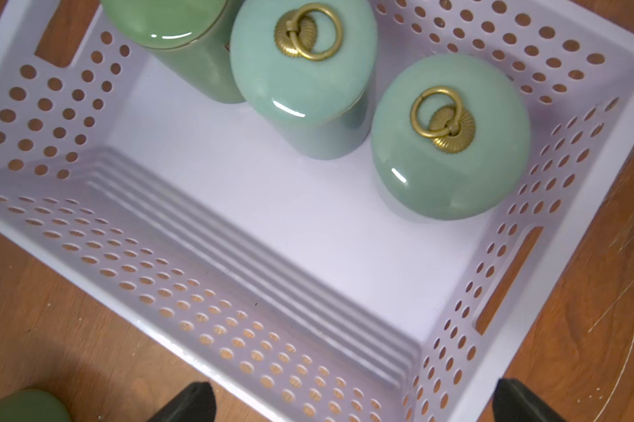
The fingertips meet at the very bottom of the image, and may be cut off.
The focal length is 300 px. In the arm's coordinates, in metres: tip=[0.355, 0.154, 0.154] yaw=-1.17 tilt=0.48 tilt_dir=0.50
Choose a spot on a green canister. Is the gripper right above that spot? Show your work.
Green canister: pixel (174, 12)
Spot straight below the gripper: (366, 303)
Offset right in the picture ≈ -0.100 m
Offset up in the picture ≈ 0.158 m
Picture right, in the arm's axes = (cos(yaw), sin(yaw)) = (cos(-1.17), sin(-1.17)) = (0.390, -0.921)
Picture up, in the arm's axes = (-sin(yaw), cos(yaw)) = (0.921, 0.390)
Move = offset right × picture right + offset up × picture up = -0.100 × (0.390, -0.921) + 0.158 × (0.921, 0.390) = (0.107, 0.154) m
New position = tip + move = (0.355, 0.154) + (0.107, 0.154) = (0.462, 0.308) m
Distance to move = √(0.107² + 0.154²) = 0.188 m
Lined up (within 0.02 m)? 0.188 ≥ 0.02, so no
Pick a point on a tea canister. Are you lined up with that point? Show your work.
Tea canister: pixel (306, 30)
Spot straight below the gripper: (366, 303)
Offset right in the picture ≈ -0.028 m
Offset up in the picture ≈ 0.140 m
Picture right, in the arm's axes = (cos(yaw), sin(yaw)) = (cos(-1.17), sin(-1.17)) = (0.390, -0.921)
Picture up, in the arm's axes = (-sin(yaw), cos(yaw)) = (0.921, 0.390)
Move = offset right × picture right + offset up × picture up = -0.028 × (0.390, -0.921) + 0.140 × (0.921, 0.390) = (0.118, 0.080) m
New position = tip + move = (0.355, 0.154) + (0.118, 0.080) = (0.473, 0.234) m
Distance to move = √(0.118² + 0.080²) = 0.143 m
Lined up (within 0.02 m)? 0.143 ≥ 0.02, so no
